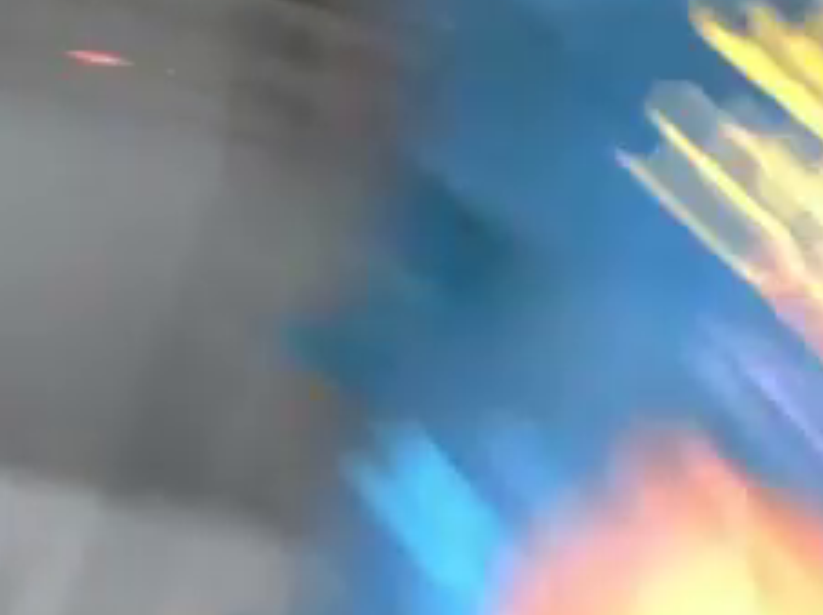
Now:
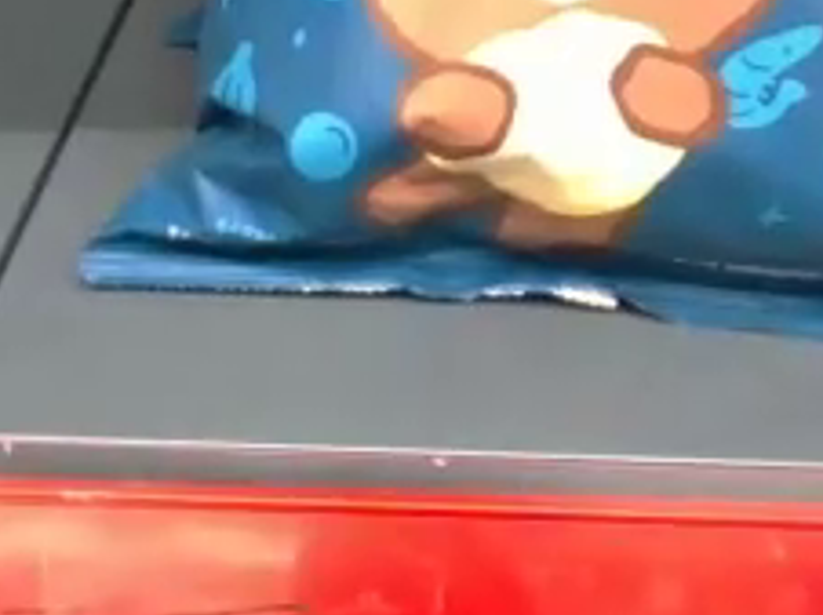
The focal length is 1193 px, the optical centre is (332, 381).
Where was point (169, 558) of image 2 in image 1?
out of view
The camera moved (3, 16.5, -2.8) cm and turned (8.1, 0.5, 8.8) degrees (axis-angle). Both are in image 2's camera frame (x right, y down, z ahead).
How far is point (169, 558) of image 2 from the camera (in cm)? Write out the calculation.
In image 1: out of view, so can't triangulate
Estimated depth ≈ 24.9 cm
